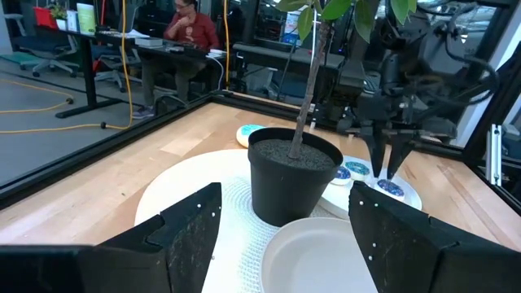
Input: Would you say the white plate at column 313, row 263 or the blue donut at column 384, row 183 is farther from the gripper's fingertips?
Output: blue donut
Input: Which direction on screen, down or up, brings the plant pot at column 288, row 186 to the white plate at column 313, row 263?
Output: down
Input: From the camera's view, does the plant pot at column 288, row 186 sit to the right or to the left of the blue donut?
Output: left
